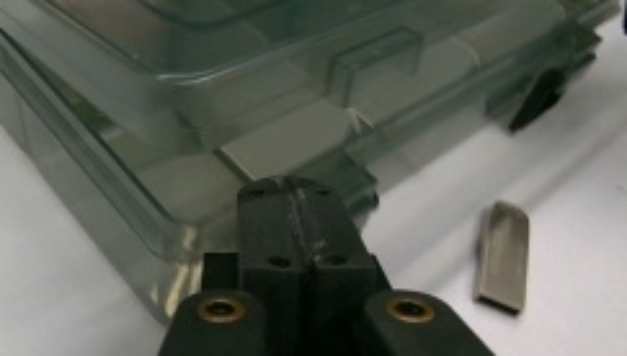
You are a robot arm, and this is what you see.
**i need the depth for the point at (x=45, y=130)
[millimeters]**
Roughly 118mm.

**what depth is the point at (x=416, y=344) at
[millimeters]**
I'd say 65mm.

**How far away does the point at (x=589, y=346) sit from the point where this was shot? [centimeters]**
The camera is 15.6cm from the point at (x=589, y=346).

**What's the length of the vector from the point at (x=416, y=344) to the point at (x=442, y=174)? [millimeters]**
Somewhere around 128mm.

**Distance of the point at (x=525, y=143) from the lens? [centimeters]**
Roughly 21.2cm from the viewpoint.

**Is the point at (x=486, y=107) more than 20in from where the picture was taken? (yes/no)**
No

